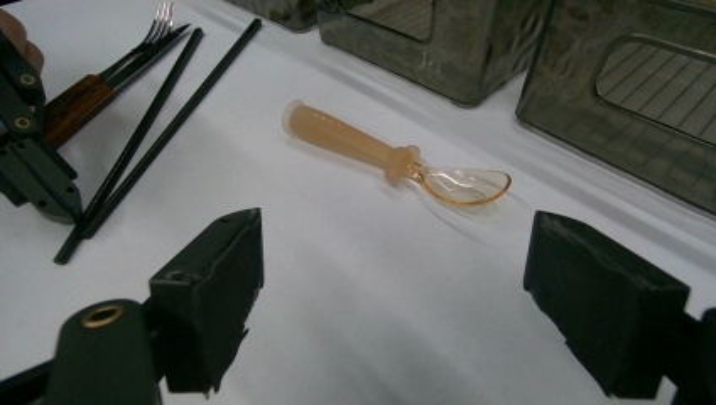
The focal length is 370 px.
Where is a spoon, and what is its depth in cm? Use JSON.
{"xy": [461, 186], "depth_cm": 18.5}
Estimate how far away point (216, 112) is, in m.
0.24
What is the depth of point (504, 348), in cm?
13.3
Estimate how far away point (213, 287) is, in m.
0.07
